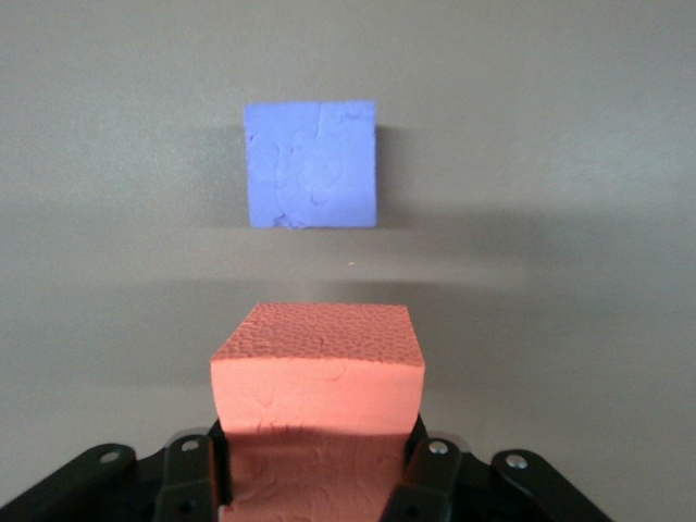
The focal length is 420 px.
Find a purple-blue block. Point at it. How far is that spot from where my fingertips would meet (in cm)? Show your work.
Where the fingertips would meet: pixel (325, 425), depth ≈ 16.4 cm
Purple-blue block: pixel (310, 149), depth ≈ 19.7 cm
Ahead = object depth − fingertip depth = 19.7 − 16.4 = 3.3 cm
Right of the fingertips ≈ -0.9 cm
Down from the fingertips ≈ -11.6 cm
Total distance = √(ahead² + right² + down²) = √(3.3² + (-0.9)² + (-11.6)²) = 12.1 cm
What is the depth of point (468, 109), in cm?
24.9
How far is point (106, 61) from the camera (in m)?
0.24
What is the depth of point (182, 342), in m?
0.27
